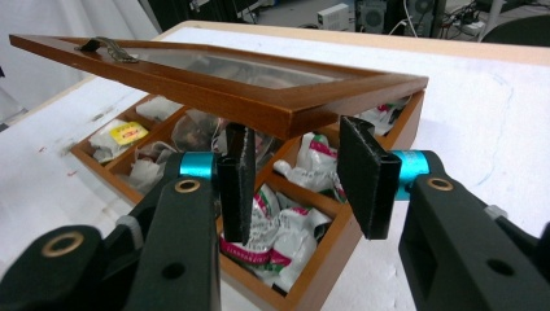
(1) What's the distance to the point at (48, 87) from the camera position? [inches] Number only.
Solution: 57
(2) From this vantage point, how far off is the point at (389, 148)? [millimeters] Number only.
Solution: 188
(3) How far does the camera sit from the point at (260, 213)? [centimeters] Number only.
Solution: 18
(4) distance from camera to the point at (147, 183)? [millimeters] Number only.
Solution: 230
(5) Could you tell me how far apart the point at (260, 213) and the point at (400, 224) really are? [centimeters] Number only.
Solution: 10
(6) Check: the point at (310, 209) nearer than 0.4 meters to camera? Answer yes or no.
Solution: yes
